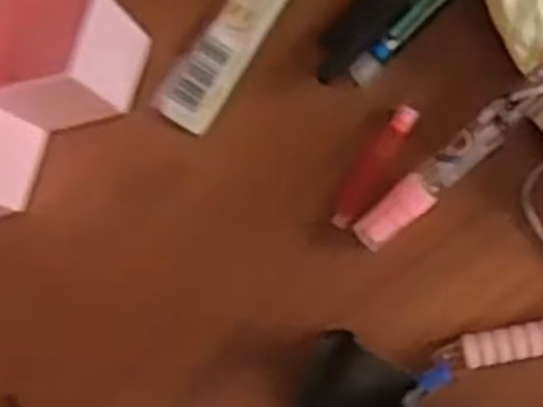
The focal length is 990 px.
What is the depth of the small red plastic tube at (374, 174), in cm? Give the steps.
Opposite edges: (409, 105), (336, 228)
True span ≈ 5.4 cm
Span in pixels = sqrt((409 - 336)^2 + (228 - 105)^2) = 143 px
Depth = focal length * true span / span in pixels = 990 * 5.4 / 143 = 37.4 cm
